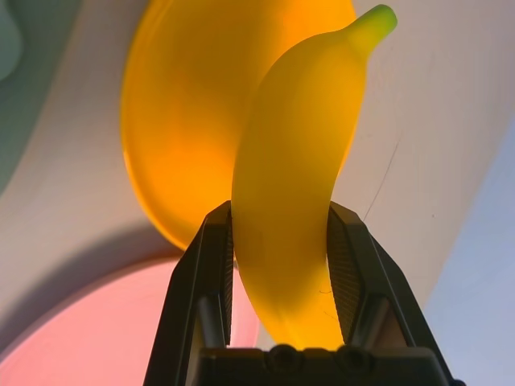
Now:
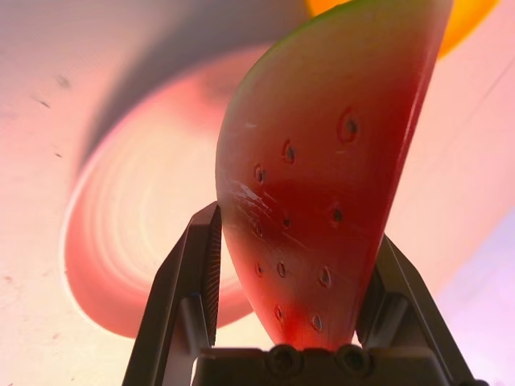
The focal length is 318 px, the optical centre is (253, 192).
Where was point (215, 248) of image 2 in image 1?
on the gripper
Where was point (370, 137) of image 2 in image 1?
out of view
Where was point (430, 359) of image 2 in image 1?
on the gripper
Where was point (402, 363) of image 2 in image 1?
on the gripper
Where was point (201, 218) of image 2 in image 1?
on the gripper
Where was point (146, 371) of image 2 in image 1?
on the gripper
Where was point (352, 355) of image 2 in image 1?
on the gripper
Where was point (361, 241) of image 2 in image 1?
on the gripper
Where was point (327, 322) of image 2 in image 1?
out of view
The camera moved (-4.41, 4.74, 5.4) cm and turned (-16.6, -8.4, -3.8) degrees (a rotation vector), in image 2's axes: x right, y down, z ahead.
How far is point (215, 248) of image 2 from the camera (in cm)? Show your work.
Same point in image 1: it moves with the camera, so can't triangulate
Depth by eye ≈ 10.3 cm
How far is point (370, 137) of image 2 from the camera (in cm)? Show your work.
Same point in image 1: out of view, so can't triangulate
Depth by eye ≈ 6.4 cm
